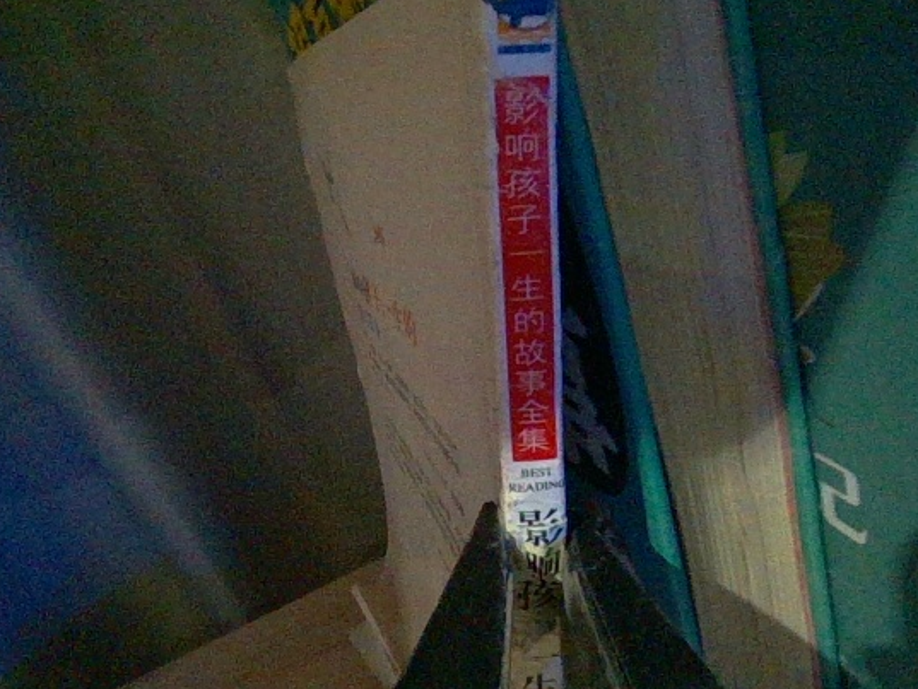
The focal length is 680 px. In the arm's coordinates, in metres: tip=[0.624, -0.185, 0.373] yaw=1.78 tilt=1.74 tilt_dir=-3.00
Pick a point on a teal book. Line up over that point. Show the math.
Teal book: at (900, 395)
Spot straight below the gripper: (531, 529)
Offset right in the image ~ 0.052 m
Offset up in the image ~ -0.007 m (as if seen from straight overhead; perspective puts the point's pixel above the landing spot)
Image right, in the arm's axes = (cos(yaw), sin(yaw)) = (cos(1.78), sin(1.78)) = (-0.208, 0.978)
Image up, in the arm's axes = (-sin(yaw), cos(yaw)) = (-0.978, -0.208)
Move = offset right * image right + offset up * image up = 0.052 * (-0.208, 0.978) + (-0.007) * (-0.978, -0.208) = (-0.004, 0.052) m
New position = tip + move = (0.624, -0.185) + (-0.004, 0.052) = (0.620, -0.133) m
Length of the move = sqrt((-0.004)**2 + 0.052**2) = 0.052 m
Lined up before moving (within 0.02 m)? 0.052 >= 0.02, so no
